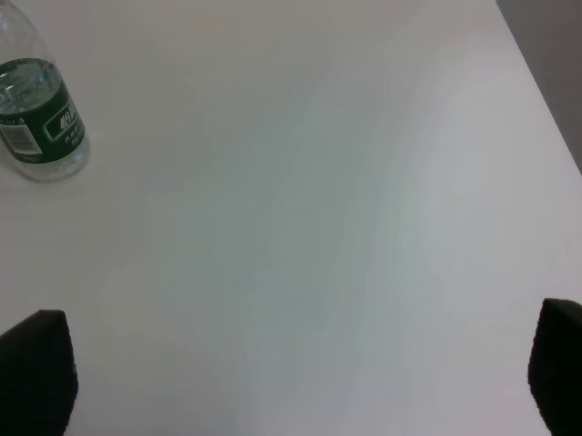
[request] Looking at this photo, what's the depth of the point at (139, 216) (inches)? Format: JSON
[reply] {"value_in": 16}
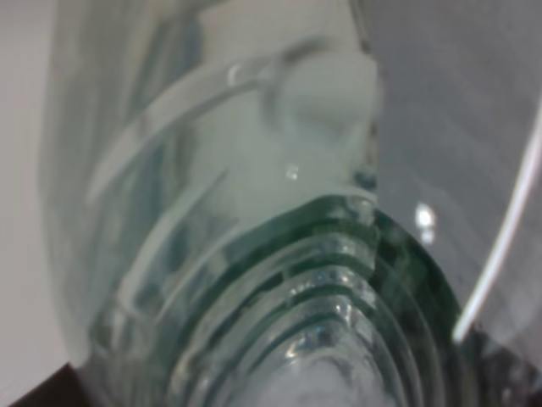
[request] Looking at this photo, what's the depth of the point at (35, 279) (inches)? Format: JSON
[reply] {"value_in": 8}
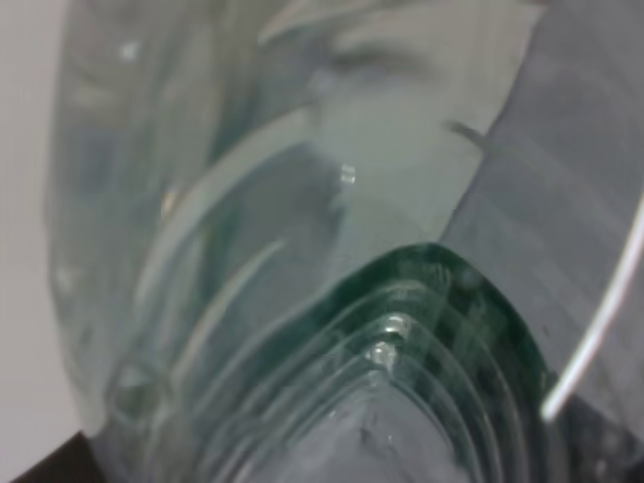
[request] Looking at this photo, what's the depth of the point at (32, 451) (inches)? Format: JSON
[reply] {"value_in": 13}
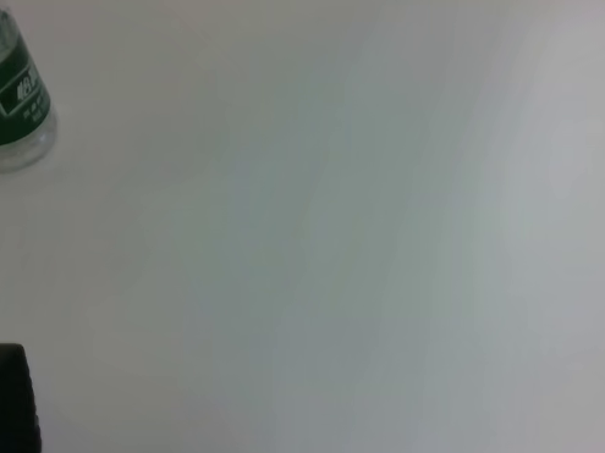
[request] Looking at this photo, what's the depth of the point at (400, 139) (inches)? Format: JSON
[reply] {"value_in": 18}
